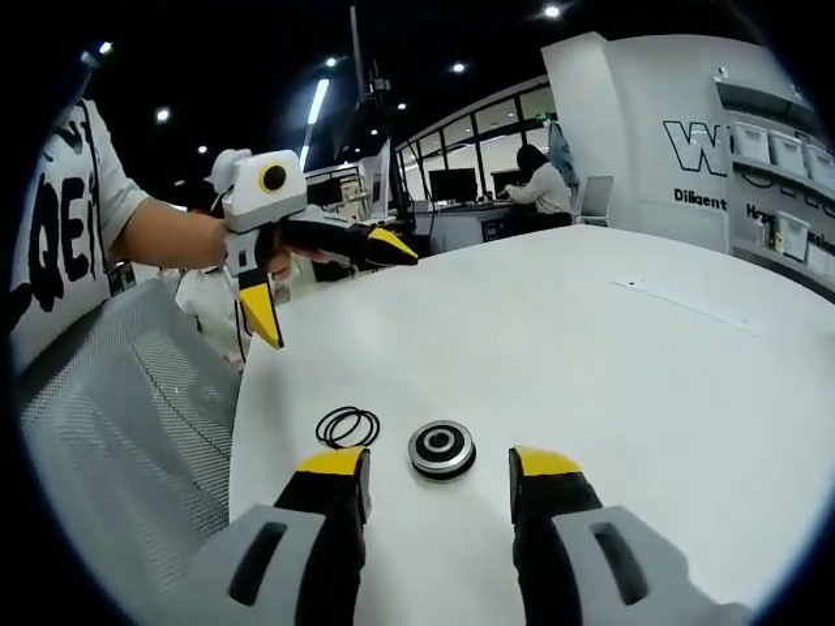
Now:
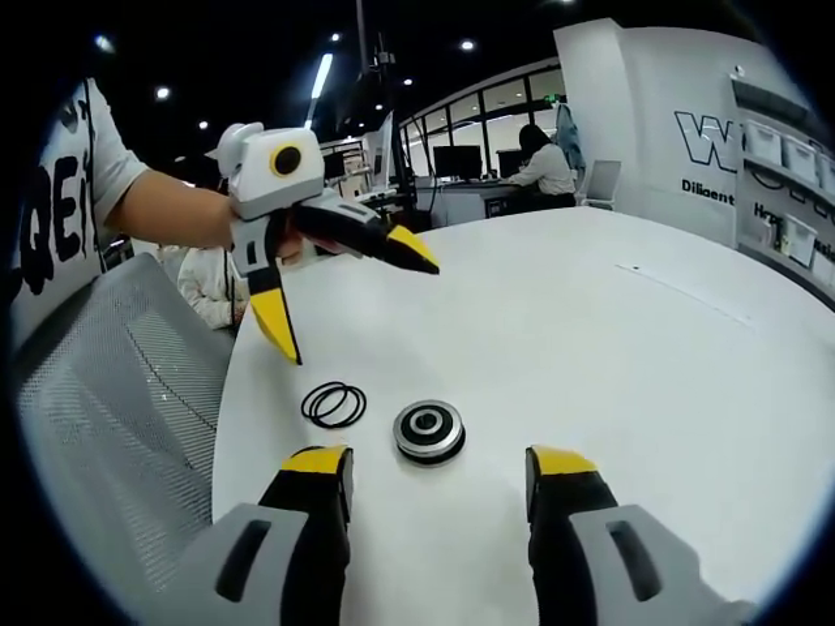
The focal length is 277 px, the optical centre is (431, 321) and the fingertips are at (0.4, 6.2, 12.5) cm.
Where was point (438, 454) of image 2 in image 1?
[451, 470]
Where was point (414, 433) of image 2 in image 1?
[428, 451]
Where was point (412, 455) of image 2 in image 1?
[426, 471]
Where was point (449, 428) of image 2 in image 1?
[460, 446]
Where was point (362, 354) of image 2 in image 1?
[369, 379]
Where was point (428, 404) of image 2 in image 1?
[441, 424]
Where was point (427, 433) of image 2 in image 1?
[440, 451]
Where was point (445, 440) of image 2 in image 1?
[457, 457]
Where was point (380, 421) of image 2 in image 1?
[394, 441]
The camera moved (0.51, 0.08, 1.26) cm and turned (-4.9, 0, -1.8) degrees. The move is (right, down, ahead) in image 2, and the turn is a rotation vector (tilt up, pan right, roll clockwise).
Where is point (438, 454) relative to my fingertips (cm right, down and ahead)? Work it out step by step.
Same point in image 1: (451, 470)
Lens distortion: too large to triangulate
Depth ≈ 14.6 cm
Right of the camera ≈ 0.4 cm
Down from the camera ≈ 7.7 cm
Offset = (right, down, depth) - fingertips = (0.4, 7.7, 14.6) - (0.4, 6.2, 12.5) = (0.0, 1.5, 2.1) cm
Would the fingertips close on that exact spot? no
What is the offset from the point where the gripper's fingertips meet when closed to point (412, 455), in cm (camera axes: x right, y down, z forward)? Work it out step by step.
Same point in image 1: (426, 471)
Lens distortion: too large to triangulate
Depth ≈ 15.0 cm
Right of the camera ≈ -1.1 cm
Down from the camera ≈ 8.0 cm
Offset = (right, down, depth) - fingertips = (-1.1, 8.0, 15.0) - (0.4, 6.2, 12.5) = (-1.5, 1.8, 2.5) cm
Would the fingertips close on that exact spot? no
